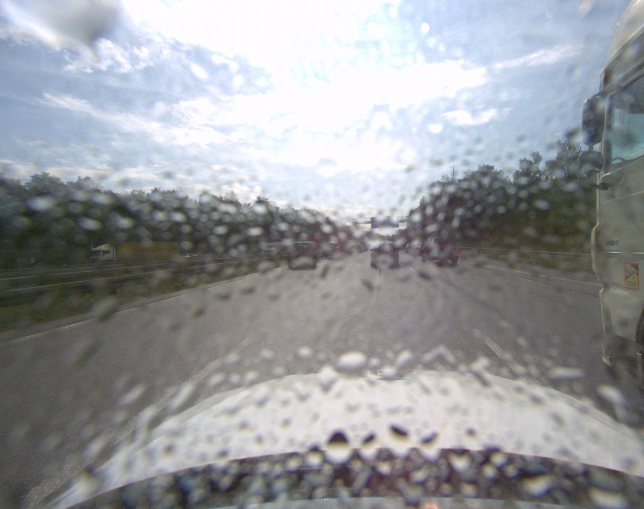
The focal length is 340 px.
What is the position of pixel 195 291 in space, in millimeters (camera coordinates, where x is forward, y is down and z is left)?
(12247, 1177, 3957)

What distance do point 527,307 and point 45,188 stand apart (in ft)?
276

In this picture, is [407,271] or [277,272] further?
[277,272]

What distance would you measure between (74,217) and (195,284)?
40118mm

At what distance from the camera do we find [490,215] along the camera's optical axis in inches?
1816

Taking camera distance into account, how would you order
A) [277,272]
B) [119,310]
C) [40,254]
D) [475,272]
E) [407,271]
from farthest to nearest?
1. [40,254]
2. [277,272]
3. [407,271]
4. [475,272]
5. [119,310]

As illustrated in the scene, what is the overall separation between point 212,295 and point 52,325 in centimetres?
385

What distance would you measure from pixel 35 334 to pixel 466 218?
53.6m

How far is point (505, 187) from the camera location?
4949 cm

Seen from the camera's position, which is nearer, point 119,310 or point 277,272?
point 119,310

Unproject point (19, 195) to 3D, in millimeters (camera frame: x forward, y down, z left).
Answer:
(69736, -10373, 51122)

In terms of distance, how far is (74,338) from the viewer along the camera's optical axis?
6.64 m

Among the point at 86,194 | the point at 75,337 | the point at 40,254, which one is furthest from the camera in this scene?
the point at 40,254

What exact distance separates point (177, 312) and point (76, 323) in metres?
1.73

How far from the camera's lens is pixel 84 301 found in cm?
951

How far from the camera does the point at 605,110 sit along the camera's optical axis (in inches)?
96.2

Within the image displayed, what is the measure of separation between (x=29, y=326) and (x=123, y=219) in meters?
85.3

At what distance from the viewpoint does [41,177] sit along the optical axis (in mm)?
72219

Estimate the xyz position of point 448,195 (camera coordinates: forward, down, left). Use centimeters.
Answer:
(7139, -1275, -2815)

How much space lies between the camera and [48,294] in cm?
878

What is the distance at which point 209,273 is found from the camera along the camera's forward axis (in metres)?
16.7

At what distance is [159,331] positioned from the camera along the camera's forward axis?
685cm

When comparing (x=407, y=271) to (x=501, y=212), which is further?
(x=501, y=212)
